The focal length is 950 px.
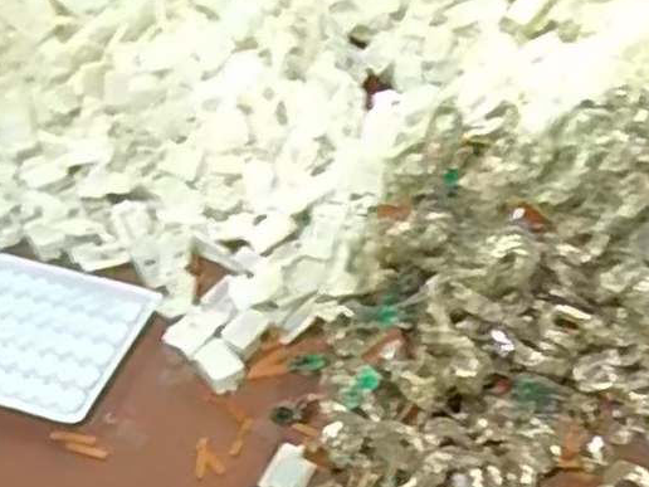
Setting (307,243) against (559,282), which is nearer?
(559,282)

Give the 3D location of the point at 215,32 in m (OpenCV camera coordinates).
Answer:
(-0.069, -0.135, 0.646)

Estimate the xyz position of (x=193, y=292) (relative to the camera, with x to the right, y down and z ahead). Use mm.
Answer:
(-74, 29, 548)

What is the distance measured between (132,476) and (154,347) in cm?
7.9

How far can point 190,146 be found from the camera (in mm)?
600

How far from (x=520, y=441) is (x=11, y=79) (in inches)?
16.42

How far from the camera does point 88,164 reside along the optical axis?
0.611m

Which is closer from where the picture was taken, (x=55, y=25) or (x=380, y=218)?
(x=380, y=218)

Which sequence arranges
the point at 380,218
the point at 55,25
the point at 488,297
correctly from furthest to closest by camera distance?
the point at 55,25 → the point at 380,218 → the point at 488,297

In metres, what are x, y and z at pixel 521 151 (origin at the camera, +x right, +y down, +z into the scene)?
(0.101, -0.046, 0.484)

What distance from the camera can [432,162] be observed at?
513 millimetres

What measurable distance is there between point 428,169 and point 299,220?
0.270 feet

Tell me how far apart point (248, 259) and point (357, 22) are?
0.228 meters

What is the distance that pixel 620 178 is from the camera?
0.455 m

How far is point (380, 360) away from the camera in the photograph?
43.7 cm

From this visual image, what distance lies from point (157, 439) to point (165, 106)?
226mm

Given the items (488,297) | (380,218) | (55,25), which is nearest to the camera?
(488,297)

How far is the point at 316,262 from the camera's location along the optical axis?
53.9 cm

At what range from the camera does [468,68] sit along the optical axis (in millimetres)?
635

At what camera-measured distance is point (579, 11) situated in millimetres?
630

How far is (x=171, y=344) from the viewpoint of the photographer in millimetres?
527

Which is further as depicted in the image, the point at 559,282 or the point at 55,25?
the point at 55,25

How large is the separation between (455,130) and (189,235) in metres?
0.166
